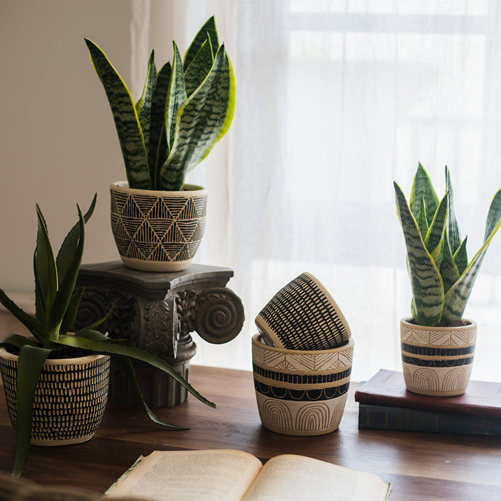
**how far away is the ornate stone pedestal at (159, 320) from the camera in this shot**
Roughly 1.340 m from the viewpoint.

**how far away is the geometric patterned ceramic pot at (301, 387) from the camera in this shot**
Roughly 1.281 m from the viewpoint.

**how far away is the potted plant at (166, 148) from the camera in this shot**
Roughly 1.403 m from the viewpoint.

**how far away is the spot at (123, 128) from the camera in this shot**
Roughly 1.365 m from the viewpoint.

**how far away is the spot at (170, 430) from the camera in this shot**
Roughly 1.326 m from the viewpoint.

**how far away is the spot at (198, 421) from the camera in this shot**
Roughly 1.361 m from the viewpoint.

